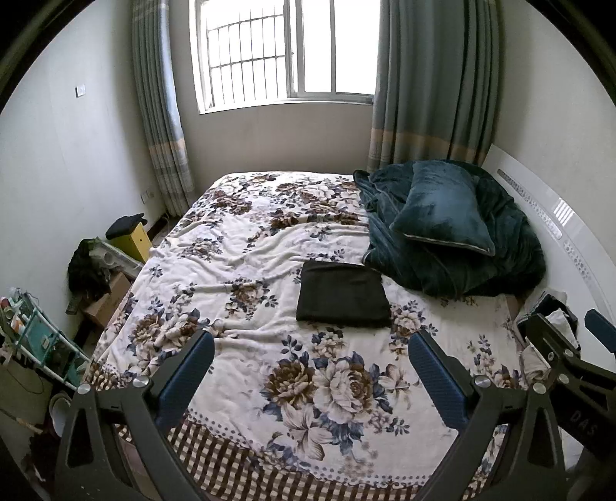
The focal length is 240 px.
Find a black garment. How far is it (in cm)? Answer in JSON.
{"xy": [343, 295], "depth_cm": 78.2}
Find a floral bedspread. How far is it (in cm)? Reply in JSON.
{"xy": [270, 239], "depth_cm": 101.1}
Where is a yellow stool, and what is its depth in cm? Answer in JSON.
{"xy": [133, 237], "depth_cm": 132.6}
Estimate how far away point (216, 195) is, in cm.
133.1
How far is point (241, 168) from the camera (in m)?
1.748
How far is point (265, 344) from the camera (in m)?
0.680
